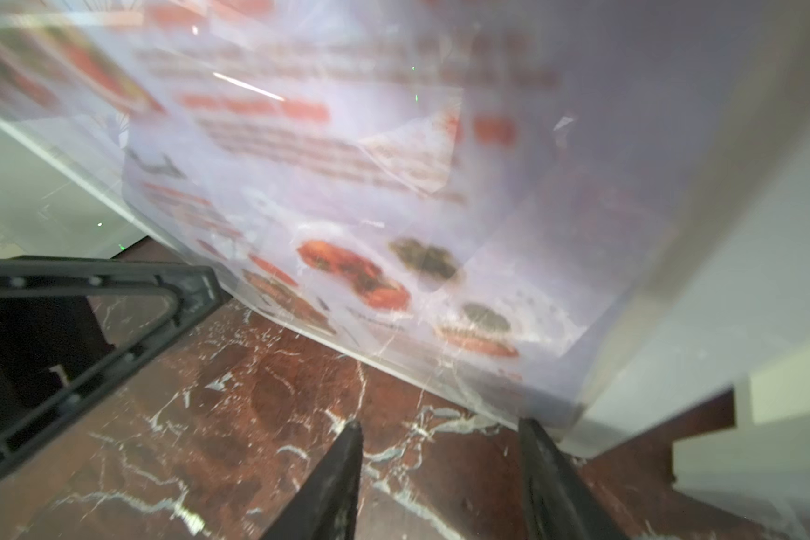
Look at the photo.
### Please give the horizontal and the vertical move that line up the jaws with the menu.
0.4 centimeters left / 7.8 centimeters up

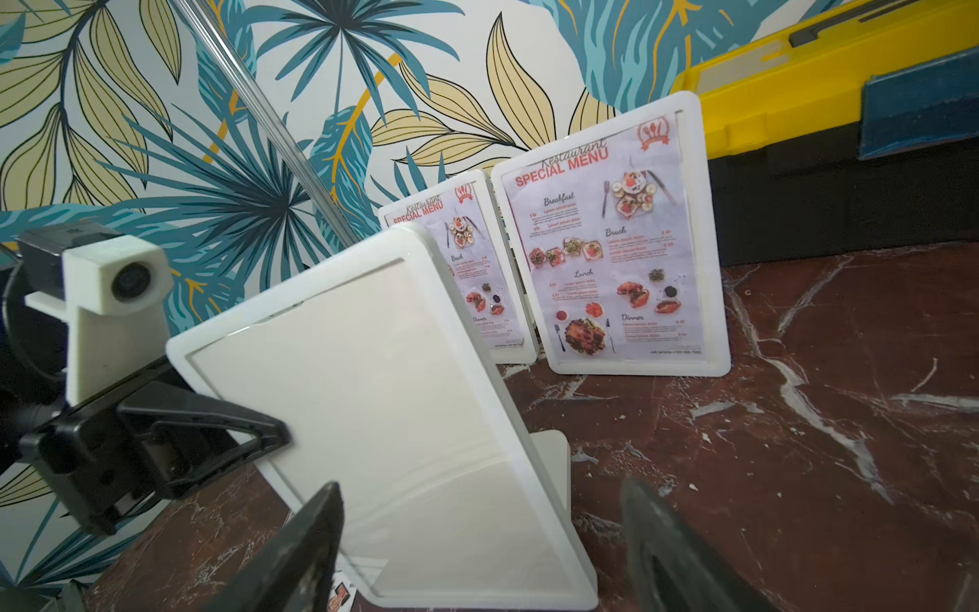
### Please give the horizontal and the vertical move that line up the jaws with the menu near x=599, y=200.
9.7 centimeters right / 3.0 centimeters up

